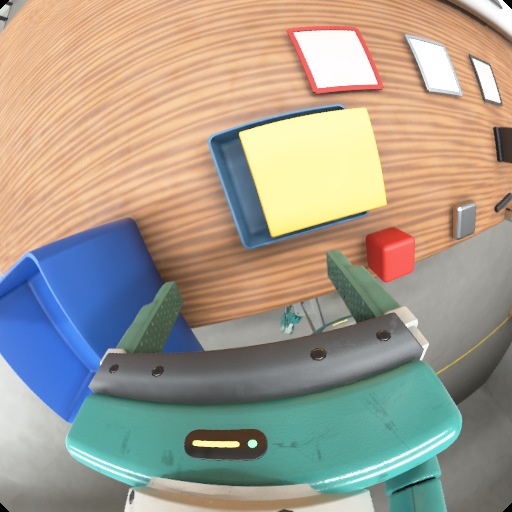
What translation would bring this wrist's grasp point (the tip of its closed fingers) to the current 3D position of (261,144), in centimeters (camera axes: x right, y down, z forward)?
(0.9, -11.5, 2.0)

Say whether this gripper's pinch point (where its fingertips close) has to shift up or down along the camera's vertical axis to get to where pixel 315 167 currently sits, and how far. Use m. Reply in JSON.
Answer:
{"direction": "up", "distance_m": 0.098}

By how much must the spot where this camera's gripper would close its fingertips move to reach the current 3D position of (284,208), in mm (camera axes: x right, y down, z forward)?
(30, -61, 43)

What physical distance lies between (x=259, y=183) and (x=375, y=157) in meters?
0.120

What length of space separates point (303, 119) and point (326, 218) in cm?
9.7

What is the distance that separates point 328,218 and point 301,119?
0.322 ft

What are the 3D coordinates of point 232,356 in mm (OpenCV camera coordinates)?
(-7, 31, 60)

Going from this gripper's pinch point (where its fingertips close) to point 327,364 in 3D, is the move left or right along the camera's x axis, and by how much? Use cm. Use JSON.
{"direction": "right", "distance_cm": 2.3}

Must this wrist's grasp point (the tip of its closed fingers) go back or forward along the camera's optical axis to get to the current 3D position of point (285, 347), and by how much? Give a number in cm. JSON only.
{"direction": "back", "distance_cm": 9.2}

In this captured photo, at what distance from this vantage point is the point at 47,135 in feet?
0.580

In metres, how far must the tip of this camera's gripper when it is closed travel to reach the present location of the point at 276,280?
0.125

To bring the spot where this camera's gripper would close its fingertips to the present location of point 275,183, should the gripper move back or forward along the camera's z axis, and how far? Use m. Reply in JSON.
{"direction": "forward", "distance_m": 0.034}

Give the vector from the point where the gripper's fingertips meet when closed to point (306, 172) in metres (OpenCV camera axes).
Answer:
(0.050, -0.093, 0.030)

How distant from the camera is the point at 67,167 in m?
0.202

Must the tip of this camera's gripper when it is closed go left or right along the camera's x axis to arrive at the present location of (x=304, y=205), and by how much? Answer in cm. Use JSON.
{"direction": "right", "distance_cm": 4.9}

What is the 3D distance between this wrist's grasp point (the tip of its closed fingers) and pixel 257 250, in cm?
10.7

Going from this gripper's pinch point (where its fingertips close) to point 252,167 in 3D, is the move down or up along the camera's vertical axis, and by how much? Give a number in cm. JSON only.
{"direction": "up", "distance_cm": 9.6}

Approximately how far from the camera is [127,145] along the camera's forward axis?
0.201 m

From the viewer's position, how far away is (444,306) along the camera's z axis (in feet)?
4.603

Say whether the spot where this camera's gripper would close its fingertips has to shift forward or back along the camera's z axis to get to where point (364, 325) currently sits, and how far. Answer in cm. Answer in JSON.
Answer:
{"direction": "back", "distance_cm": 9.3}
